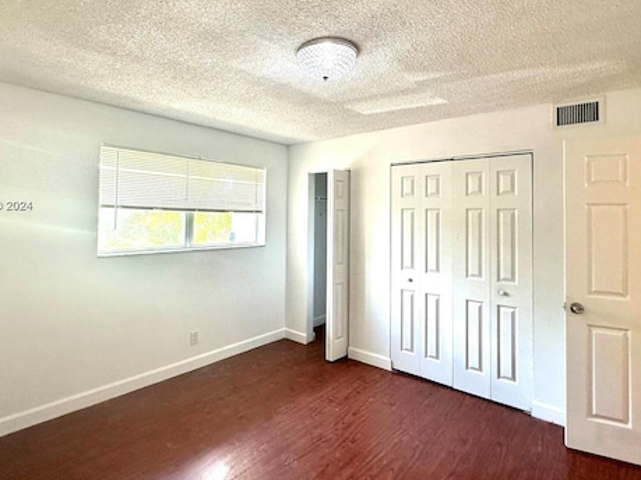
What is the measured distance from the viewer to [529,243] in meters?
3.04

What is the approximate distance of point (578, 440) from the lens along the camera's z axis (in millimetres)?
2659

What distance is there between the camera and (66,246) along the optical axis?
8.97 feet

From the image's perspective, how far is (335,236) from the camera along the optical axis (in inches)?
156

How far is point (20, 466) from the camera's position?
7.41 feet

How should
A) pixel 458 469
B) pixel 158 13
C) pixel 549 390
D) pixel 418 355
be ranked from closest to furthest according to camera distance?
pixel 158 13 → pixel 458 469 → pixel 549 390 → pixel 418 355

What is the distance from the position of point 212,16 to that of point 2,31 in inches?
44.5

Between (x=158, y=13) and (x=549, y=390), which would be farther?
(x=549, y=390)

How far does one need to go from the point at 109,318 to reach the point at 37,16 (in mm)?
2330

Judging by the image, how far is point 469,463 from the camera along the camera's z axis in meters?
2.48

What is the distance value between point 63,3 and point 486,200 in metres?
3.20

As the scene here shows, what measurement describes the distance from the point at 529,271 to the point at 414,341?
1.26 meters

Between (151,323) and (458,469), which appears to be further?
(151,323)

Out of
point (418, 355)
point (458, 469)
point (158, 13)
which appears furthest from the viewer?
point (418, 355)

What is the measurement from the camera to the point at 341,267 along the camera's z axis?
4063 millimetres

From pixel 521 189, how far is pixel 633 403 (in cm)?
158

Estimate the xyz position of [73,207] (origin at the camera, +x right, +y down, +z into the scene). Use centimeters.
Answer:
(-197, -27, 274)

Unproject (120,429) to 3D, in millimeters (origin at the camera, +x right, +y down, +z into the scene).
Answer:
(-1460, 1355, 2685)

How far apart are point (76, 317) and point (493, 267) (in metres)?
3.47

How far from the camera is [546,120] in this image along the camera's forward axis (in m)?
2.91

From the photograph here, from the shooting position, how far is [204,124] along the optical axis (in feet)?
11.6

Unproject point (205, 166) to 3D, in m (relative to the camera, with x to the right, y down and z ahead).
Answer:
(-1.21, -0.79, 3.67)

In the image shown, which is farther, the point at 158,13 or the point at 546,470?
the point at 546,470
